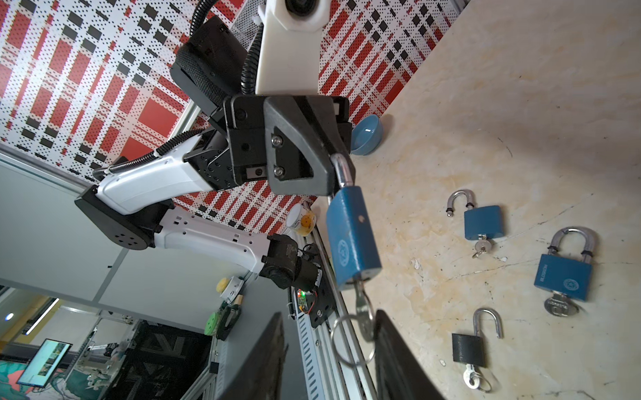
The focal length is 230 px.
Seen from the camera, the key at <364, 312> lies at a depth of 9.1 cm.
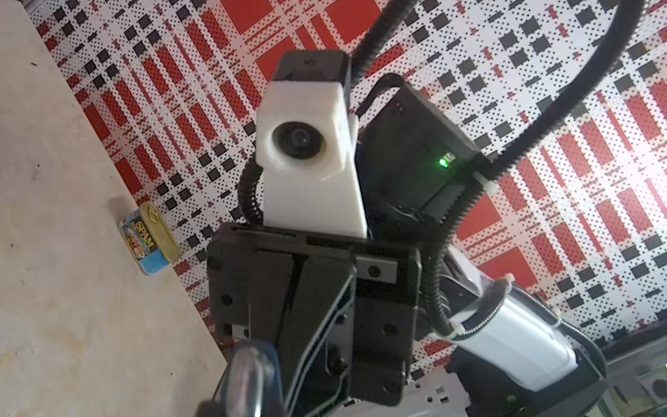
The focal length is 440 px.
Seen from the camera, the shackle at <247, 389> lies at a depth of 8.7 cm.
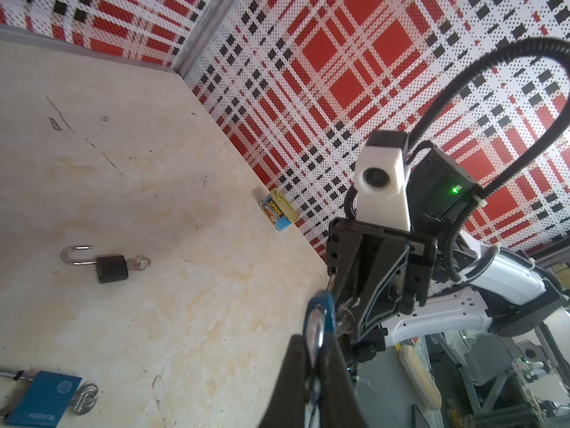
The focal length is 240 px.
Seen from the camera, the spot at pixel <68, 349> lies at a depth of 28.1 cm.
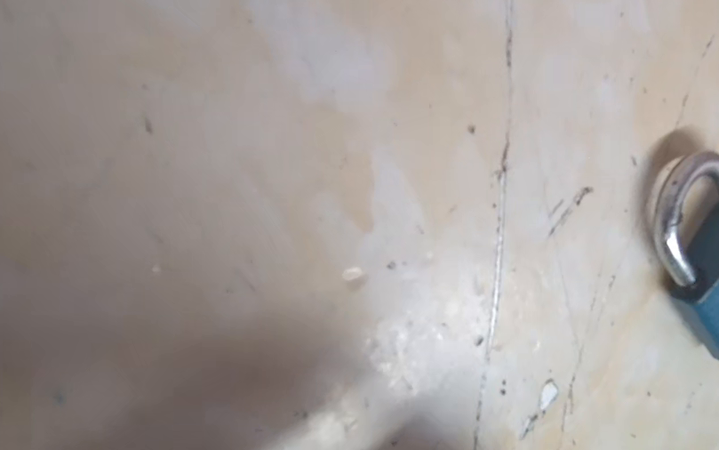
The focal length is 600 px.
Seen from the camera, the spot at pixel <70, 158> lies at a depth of 9.4 cm.
